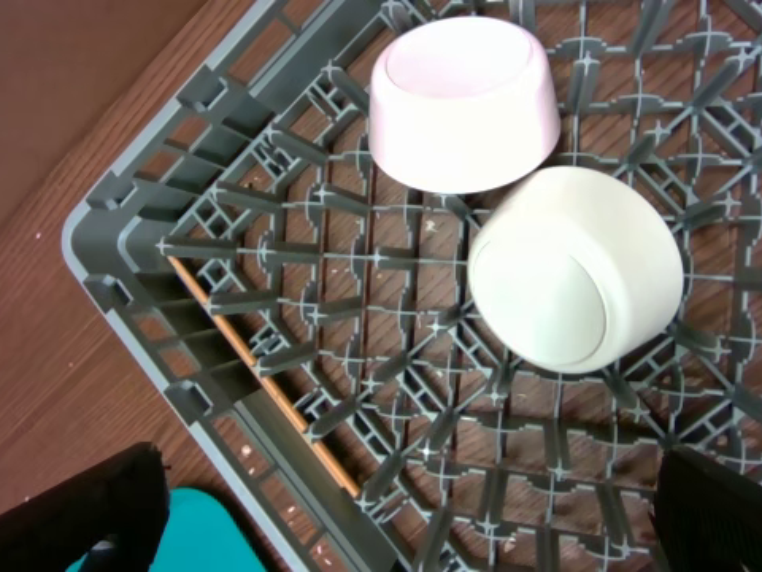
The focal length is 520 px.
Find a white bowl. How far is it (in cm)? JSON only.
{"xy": [575, 262], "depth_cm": 24.9}
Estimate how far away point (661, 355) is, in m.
0.340
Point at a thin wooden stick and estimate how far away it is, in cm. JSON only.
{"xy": [327, 459], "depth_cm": 38.5}
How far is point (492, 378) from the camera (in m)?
0.365
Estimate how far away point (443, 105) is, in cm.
26.4
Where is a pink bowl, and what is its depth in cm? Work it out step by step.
Location: (465, 110)
Edges: (370, 104), (556, 104)
Size in pixels = 556 − 370 = 186 px
Physical size ≈ 10.2 cm
Depth = focal length × physical size ÷ size in pixels = 520 × 10.2 ÷ 186 = 28.5 cm
